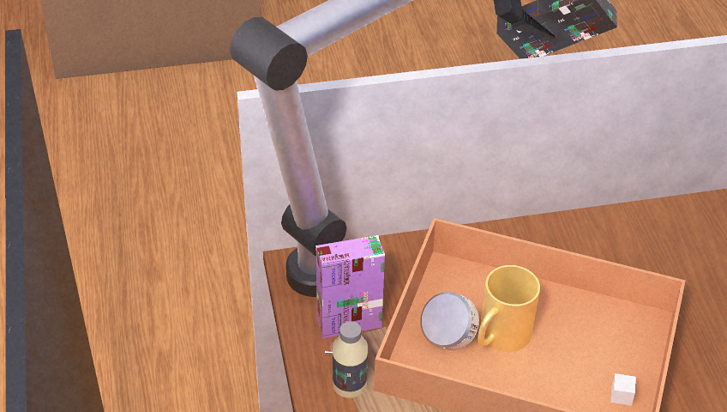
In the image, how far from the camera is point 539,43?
2099mm

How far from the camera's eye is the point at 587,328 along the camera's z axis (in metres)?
1.921

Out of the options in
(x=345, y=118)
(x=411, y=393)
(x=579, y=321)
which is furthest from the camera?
(x=345, y=118)

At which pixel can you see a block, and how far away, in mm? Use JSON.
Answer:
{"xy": [623, 389], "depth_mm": 1803}

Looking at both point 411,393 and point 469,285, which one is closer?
point 411,393

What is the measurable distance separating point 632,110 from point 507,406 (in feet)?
2.218

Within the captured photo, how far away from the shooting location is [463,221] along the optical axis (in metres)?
2.297

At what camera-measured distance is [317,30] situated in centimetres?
163.2

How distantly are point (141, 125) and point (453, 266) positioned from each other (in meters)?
1.592

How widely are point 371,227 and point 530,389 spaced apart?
1.751ft

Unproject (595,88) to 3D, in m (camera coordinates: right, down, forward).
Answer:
(0.397, -0.200, 2.129)

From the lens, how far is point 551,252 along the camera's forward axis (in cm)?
194.4

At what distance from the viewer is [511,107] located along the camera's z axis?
212.1cm

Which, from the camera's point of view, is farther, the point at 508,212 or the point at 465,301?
the point at 508,212

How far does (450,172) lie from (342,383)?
54.1cm

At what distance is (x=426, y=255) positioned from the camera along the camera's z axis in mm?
1974

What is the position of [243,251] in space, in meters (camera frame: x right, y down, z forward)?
(-0.293, 0.112, 3.054)

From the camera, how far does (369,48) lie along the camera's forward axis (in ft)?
11.921

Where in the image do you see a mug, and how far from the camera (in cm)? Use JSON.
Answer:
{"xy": [505, 318], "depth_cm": 183.2}
